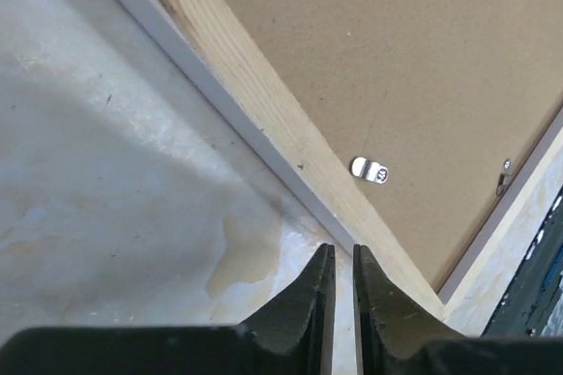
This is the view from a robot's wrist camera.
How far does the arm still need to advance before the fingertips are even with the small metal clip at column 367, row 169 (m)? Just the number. 0.038
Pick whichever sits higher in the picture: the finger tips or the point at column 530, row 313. the finger tips
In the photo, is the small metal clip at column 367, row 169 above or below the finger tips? above
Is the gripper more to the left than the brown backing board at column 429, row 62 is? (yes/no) yes
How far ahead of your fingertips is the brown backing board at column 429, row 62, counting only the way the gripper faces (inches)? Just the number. 3.1
